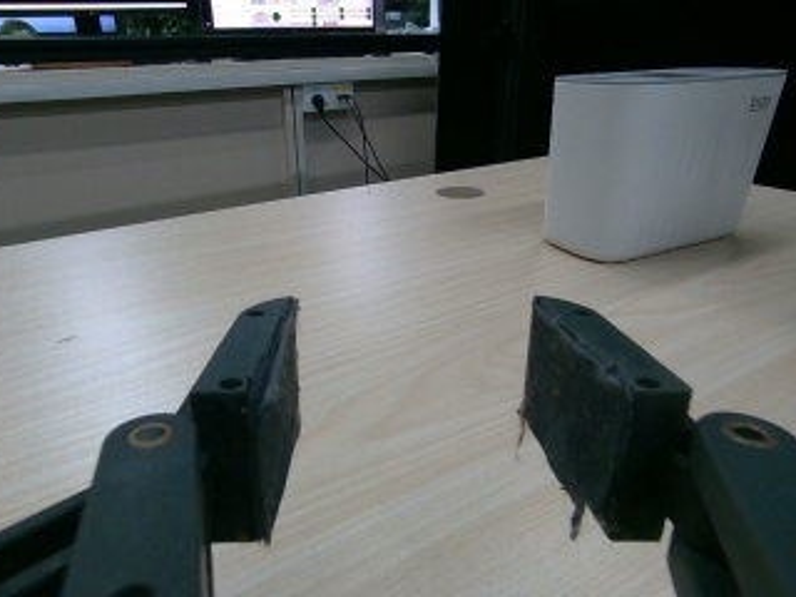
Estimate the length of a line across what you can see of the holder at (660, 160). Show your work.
Actual size: about 14.6 cm
Edge pixels: (548, 165), (757, 165)
Apparent size = 757 - 548 = 209 px
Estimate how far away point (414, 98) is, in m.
1.800
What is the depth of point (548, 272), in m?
0.345
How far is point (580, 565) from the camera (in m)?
0.152
